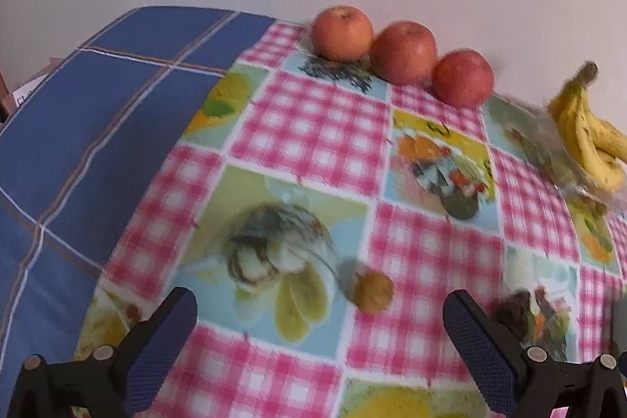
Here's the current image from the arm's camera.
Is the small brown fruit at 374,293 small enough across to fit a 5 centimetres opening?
Yes.
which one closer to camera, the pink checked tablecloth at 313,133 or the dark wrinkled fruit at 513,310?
The dark wrinkled fruit.
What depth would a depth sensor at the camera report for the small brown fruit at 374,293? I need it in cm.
16.8 centimetres.
